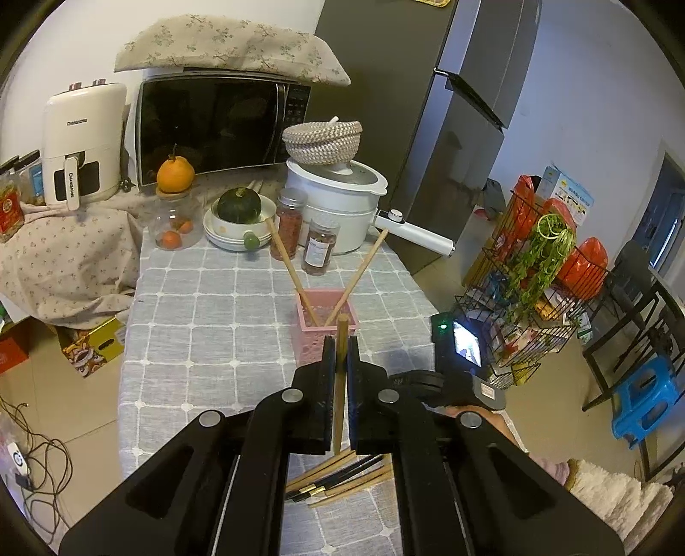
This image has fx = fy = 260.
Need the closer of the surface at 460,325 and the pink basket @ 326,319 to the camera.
the surface at 460,325

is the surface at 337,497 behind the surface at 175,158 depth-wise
no

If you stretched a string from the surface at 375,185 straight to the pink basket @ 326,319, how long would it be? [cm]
about 31.4 centimetres

